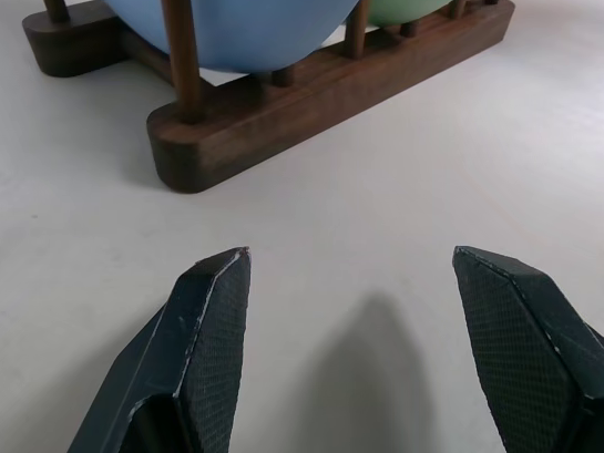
Question: the depth at the spot at pixel 0,210?
Answer: 13.4 cm

Question: In this picture, how far from the camera is the spot at pixel 243,377?
Answer: 10.2 cm

Question: i need the depth for the spot at pixel 36,319
Answer: 11.0 cm

Question: Tell me the distance from the viewpoint to the spot at pixel 310,317.
Answer: 11.5 cm

